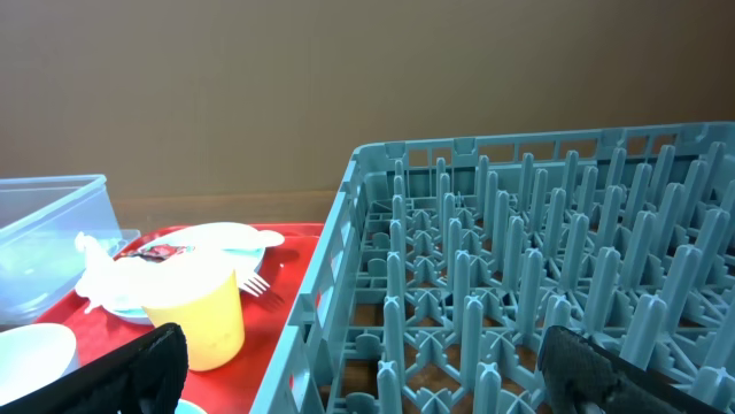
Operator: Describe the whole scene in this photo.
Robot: A large grey-blue plastic rack with rows of upright pegs stands on the right. On the left, a red surface holds a yellow cup, a fork and some white dishware, with a see-through plastic container beside it. A plain brown wall fills the background, and two dark gripper fingers reach in from the bottom.
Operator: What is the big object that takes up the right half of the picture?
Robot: A plastic dish rack with pegs
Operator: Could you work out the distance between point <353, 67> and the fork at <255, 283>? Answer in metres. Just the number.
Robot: 0.349
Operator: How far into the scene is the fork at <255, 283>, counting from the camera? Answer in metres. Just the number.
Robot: 0.385
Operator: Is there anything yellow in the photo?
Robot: Yes, there is a yellow cup.
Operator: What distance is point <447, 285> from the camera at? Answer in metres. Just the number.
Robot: 0.362
